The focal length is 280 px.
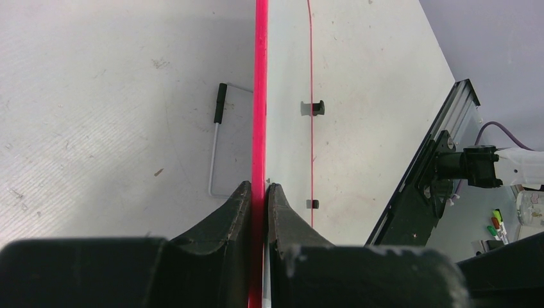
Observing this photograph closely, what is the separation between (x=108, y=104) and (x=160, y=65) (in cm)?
7.7

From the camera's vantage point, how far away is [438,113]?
687 mm

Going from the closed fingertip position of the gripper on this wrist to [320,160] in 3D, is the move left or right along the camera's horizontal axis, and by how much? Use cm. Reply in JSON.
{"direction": "right", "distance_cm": 8.8}

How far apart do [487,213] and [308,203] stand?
684mm

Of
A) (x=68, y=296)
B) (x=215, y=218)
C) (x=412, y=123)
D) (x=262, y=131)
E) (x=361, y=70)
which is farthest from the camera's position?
(x=412, y=123)

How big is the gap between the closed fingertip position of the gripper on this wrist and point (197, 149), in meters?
0.22

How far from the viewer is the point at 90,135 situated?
0.29m

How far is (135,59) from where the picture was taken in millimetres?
317

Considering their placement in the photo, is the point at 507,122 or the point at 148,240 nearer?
the point at 148,240

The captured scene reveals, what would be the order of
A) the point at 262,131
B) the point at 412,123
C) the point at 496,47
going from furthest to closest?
1. the point at 496,47
2. the point at 412,123
3. the point at 262,131

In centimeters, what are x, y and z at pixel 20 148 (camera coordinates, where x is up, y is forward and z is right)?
(0.8, 25.9, -23.7)

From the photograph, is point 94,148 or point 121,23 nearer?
point 94,148

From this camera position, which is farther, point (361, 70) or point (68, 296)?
point (361, 70)

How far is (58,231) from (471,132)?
944 millimetres

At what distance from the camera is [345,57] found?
1.678ft

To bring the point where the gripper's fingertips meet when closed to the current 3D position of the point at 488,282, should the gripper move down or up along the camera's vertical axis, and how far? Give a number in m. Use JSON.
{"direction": "down", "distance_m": 0.045}

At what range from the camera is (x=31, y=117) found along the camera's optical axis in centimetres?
26.5

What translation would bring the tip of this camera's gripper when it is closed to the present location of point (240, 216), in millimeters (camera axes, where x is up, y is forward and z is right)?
(-3, -54, -5)

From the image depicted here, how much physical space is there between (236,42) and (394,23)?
0.41 m

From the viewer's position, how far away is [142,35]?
322 millimetres

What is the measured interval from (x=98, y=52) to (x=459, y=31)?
0.81m

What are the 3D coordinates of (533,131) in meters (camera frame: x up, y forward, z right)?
(0.073, 0.759, 0.727)

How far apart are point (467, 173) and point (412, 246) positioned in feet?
0.63

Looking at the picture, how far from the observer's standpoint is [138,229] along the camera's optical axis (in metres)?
0.31

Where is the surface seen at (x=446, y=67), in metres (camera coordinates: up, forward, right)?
(0.234, 0.718, 0.459)

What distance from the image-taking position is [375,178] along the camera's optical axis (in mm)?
537

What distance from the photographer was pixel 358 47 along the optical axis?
0.53 m
